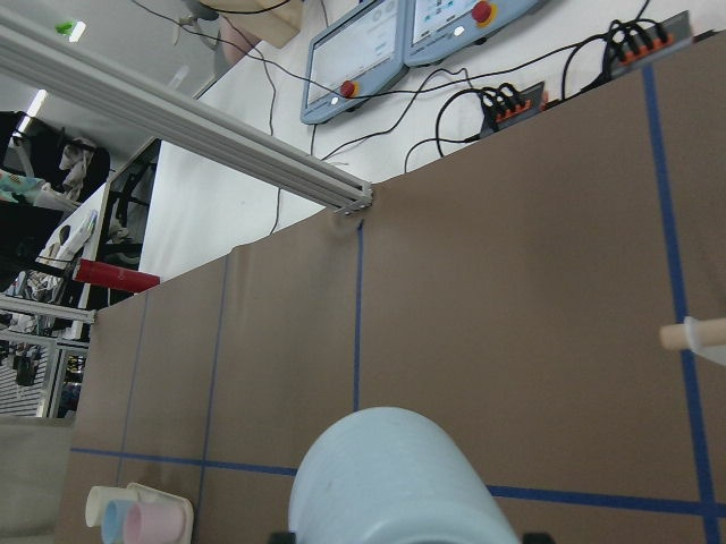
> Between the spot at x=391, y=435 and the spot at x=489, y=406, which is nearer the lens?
the spot at x=391, y=435
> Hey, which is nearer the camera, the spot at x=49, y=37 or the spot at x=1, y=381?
the spot at x=49, y=37
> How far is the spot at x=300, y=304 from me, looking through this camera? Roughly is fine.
33 inches
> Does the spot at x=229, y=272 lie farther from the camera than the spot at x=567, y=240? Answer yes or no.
yes
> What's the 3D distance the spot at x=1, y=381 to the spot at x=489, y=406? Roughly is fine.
108 inches
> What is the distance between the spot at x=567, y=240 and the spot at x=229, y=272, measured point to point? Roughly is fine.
27 inches
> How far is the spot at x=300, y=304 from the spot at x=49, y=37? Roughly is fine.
19 inches
